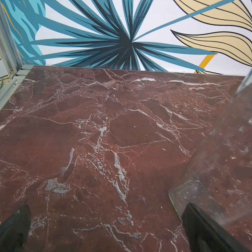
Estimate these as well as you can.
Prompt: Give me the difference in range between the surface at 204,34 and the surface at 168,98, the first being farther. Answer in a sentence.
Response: That's about 2.2 inches.

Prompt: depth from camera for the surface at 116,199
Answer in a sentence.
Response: The camera is 7.6 inches from the surface at 116,199.

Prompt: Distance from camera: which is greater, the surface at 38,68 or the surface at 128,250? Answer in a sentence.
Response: That would be the surface at 38,68.

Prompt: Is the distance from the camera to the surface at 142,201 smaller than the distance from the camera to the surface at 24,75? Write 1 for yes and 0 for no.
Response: 1

